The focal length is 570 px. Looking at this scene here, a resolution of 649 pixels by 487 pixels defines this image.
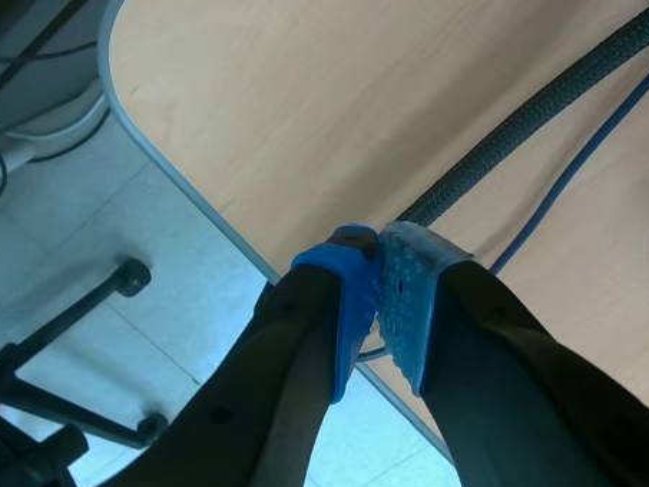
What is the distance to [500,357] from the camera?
82mm

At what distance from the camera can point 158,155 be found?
29.4cm

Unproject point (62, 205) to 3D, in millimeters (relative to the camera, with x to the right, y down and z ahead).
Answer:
(-497, -72, 1065)

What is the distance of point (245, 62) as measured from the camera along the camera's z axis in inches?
10.78

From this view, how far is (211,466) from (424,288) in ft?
0.19

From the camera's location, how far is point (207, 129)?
28.8 cm

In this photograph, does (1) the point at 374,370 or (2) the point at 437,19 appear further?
(1) the point at 374,370

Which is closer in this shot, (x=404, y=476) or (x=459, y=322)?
(x=459, y=322)

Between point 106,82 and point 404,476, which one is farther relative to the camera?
point 404,476

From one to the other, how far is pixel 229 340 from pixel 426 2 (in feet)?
3.29

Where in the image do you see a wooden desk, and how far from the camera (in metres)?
(337, 60), 0.273 metres

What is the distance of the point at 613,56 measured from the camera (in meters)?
0.24

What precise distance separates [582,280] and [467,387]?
0.26 m

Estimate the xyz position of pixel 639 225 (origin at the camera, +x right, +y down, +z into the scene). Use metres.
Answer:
(0.171, -0.010, 0.303)

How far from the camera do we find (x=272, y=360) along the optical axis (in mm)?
79

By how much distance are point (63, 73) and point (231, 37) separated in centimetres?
53.8

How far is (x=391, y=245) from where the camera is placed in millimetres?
123

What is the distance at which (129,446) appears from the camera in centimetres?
117.1
